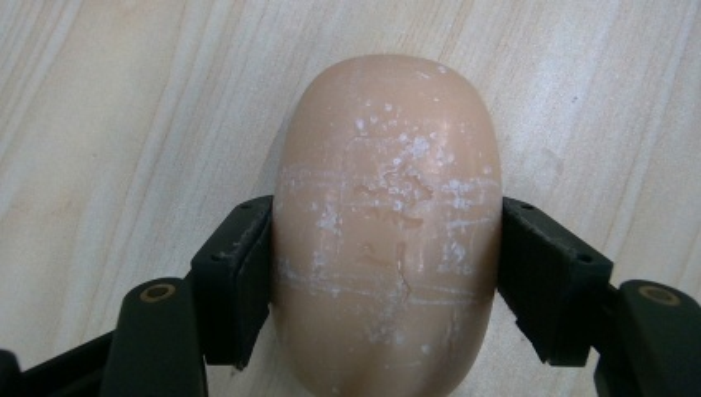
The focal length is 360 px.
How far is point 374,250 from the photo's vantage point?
0.071 m

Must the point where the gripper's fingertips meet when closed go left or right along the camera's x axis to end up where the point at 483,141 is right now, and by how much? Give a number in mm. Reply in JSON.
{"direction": "right", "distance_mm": 20}

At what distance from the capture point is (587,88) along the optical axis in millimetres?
110

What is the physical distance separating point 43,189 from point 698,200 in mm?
202

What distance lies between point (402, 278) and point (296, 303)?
0.023 m

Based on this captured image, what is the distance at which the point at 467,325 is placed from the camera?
0.076 metres

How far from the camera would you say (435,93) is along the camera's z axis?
0.078 meters

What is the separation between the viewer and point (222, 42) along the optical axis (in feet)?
0.366

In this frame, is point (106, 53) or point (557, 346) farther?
point (106, 53)

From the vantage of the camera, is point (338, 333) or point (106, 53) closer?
point (338, 333)

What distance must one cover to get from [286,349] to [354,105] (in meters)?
0.056

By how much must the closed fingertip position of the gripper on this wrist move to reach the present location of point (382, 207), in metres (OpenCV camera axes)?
(-0.003, -0.006, -0.042)

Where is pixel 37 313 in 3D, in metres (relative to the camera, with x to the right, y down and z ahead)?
(-0.097, 0.036, 0.111)

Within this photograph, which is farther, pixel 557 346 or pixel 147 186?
pixel 147 186

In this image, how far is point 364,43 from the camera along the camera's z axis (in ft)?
0.364

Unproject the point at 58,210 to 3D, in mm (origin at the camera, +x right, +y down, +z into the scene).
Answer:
(-91, 4, 111)

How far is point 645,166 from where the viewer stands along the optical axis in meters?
0.109

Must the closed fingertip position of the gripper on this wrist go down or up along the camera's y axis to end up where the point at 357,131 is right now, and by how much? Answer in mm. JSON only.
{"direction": "up", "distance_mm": 22}

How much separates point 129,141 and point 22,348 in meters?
0.072

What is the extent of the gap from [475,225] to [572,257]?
0.061 feet

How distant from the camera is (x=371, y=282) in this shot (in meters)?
0.071

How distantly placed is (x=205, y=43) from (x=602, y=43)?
0.123 m

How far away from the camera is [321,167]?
0.076m

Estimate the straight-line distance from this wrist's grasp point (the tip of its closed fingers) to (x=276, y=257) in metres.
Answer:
0.042

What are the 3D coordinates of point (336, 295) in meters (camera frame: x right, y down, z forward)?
(-0.003, 0.019, 0.072)
